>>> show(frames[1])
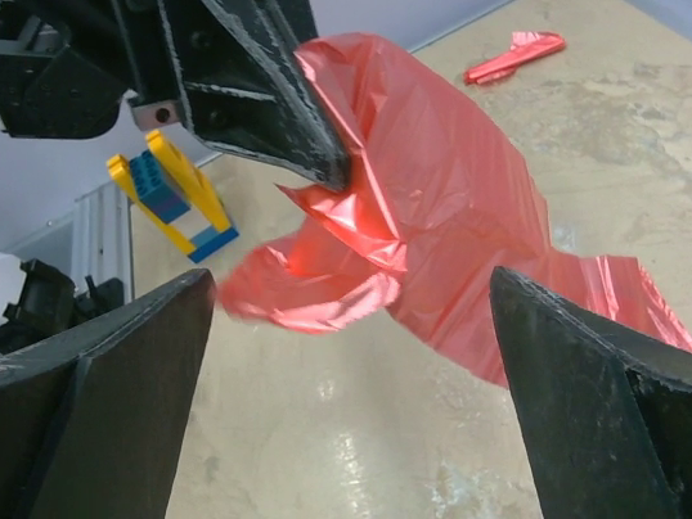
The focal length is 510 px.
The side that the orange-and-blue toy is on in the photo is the left.
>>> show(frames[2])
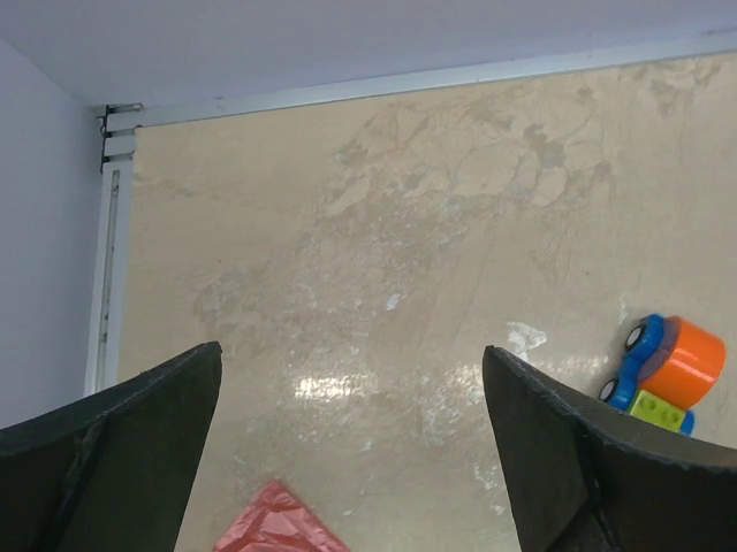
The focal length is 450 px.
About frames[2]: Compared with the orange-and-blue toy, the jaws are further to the left in the image.
